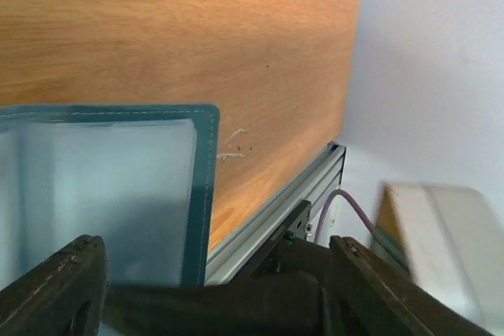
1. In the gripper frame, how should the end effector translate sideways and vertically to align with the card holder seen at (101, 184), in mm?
50 mm left; 21 mm down
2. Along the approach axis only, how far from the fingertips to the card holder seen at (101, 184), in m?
0.061 m
